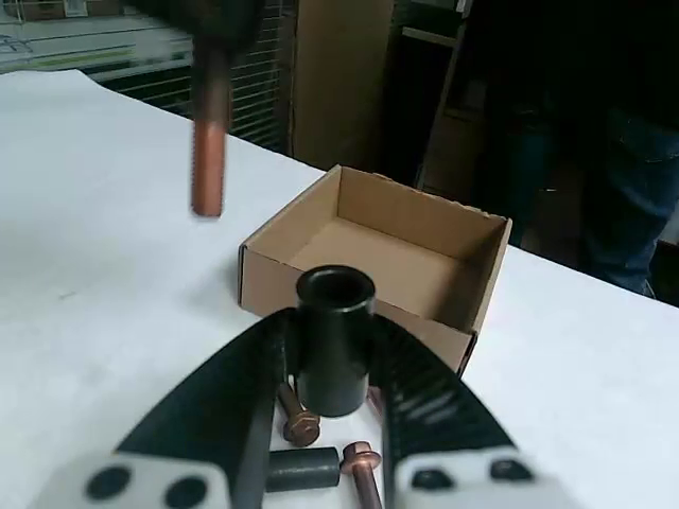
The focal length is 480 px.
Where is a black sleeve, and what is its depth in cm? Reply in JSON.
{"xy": [336, 319], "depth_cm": 12.1}
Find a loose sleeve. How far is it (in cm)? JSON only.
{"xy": [302, 469], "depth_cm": 22.4}
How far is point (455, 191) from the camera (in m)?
1.229
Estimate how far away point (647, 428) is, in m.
0.296
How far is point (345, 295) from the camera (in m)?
0.136
